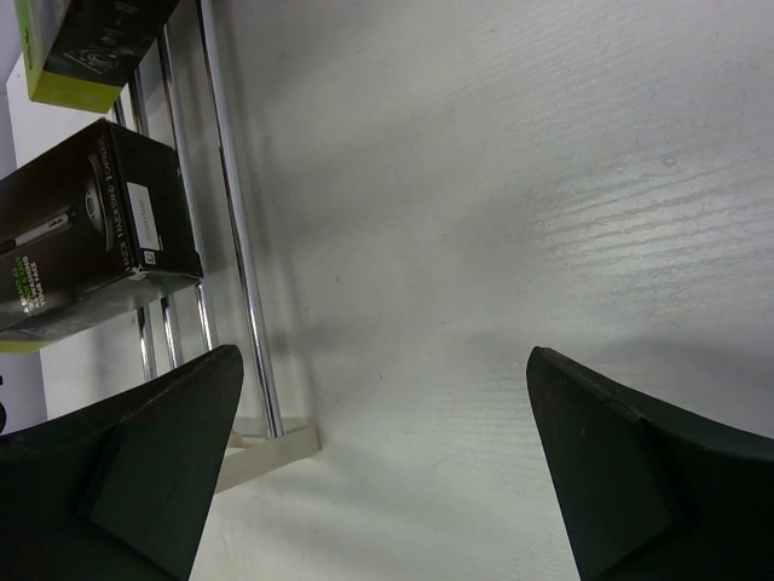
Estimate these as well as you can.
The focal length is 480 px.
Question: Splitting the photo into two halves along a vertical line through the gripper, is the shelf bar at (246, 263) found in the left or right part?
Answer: left

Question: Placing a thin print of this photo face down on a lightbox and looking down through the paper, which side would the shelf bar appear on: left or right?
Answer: right

